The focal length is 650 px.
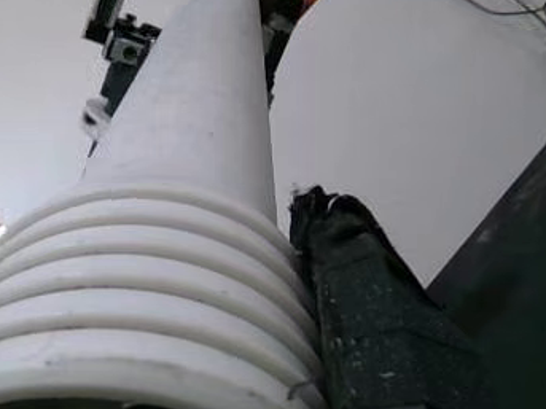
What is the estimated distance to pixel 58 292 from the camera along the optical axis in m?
0.07

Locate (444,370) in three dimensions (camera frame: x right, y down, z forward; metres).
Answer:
(0.017, 0.016, 0.065)

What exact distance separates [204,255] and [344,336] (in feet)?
0.06

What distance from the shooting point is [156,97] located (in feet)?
0.40

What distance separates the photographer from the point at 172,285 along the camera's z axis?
0.07m

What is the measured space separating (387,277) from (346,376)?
0.01 metres

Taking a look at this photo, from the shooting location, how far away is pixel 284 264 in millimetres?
78

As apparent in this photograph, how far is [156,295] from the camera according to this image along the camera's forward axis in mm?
64

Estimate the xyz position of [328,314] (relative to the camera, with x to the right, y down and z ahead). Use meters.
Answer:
(0.006, 0.012, 0.070)

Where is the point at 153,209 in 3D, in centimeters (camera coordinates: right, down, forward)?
(-1.4, 0.1, 7.4)

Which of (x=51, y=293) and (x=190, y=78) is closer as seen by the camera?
(x=51, y=293)

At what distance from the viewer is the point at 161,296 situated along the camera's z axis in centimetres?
6.4

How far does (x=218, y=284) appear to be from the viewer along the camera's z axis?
0.220ft

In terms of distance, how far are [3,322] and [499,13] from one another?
1.09 meters

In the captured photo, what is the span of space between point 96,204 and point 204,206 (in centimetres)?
1.3

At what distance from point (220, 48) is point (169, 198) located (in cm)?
9.2

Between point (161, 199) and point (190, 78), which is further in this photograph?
point (190, 78)

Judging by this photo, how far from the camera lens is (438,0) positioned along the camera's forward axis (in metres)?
1.00

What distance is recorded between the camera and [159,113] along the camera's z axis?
0.12 metres
